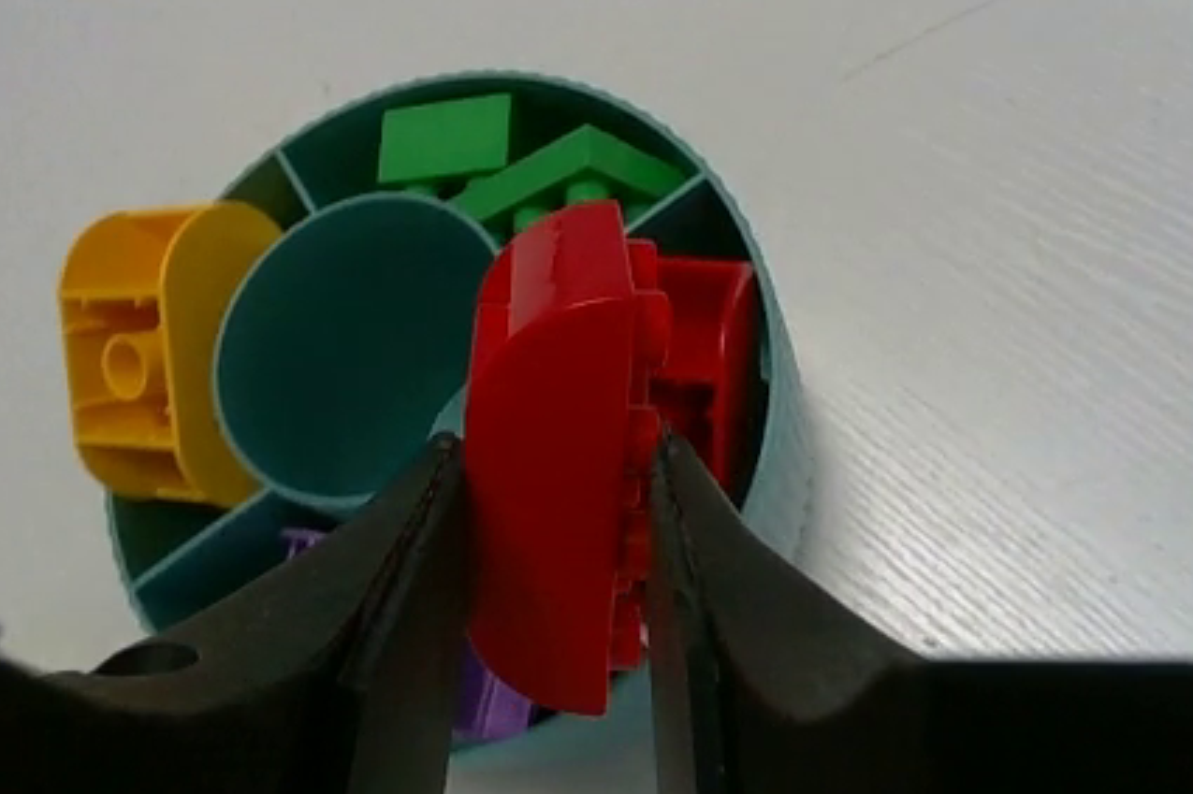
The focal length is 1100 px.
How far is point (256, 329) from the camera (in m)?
0.217
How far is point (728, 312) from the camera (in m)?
0.198
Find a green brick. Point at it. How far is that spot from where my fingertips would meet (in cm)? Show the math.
Where the fingertips would meet: at (560, 461), depth ≈ 14.9 cm
Green brick: at (458, 138), depth ≈ 24.8 cm
Forward = object depth - fingertip depth = 24.8 - 14.9 = 9.9 cm
Right of the fingertips ≈ -2.7 cm
Down from the fingertips ≈ -6.2 cm
Straight-line distance = √(forward² + right² + down²) = √(9.9² + (-2.7)² + (-6.2)²) = 12.0 cm
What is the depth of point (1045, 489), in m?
0.275
